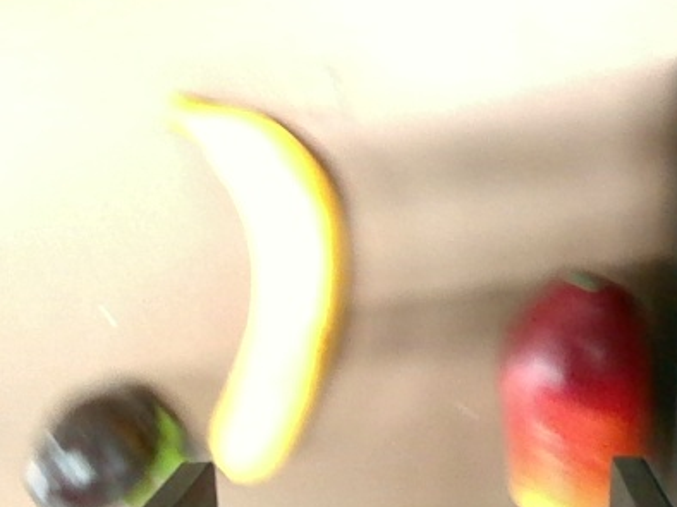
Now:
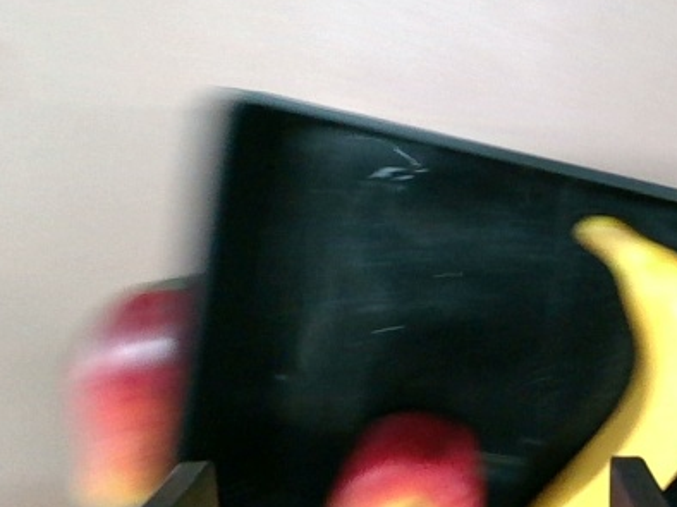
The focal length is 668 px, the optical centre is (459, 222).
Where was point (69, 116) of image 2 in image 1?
[402, 123]
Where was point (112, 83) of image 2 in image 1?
[445, 76]
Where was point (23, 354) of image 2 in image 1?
[386, 392]
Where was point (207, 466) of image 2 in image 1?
on the gripper
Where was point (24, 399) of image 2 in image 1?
[394, 438]
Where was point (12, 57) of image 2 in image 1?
[333, 73]
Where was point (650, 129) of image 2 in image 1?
out of view
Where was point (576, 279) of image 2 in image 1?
out of view
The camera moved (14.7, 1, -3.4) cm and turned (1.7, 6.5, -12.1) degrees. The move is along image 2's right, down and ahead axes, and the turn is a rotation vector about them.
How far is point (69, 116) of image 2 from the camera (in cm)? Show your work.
Same point in image 1: (402, 123)
Lens distortion: small
With the camera's turn undone = (402, 123) rotated by (-1.7, -6.5, 12.1) degrees = (346, 124)
Shift in x = 346 - 69 = 277 px
Pixels from centre = 346 - 459 = -113 px
Depth = (focal length × move right - pixels from centre × move ahead) / shift = (668 × 14.7 - (-113) × (-3.4)) / 277 = (9819.6 - 384.2) / 277 = 9435.4 / 277 = 34.1 cm
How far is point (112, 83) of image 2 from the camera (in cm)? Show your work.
Same point in image 1: (445, 76)
Lens distortion: small
With the camera's turn undone = (445, 76) rotated by (-1.7, -6.5, 12.1) degrees = (399, 88)
Shift in x = 399 - 112 = 287 px
Pixels from centre = 399 - 459 = -60 px
Depth = (focal length × move right - pixels from centre × move ahead) / shift = (668 × 14.7 - (-60) × (-3.4)) / 287 = (9819.6 - 204) / 287 = 9615.6 / 287 = 33.5 cm
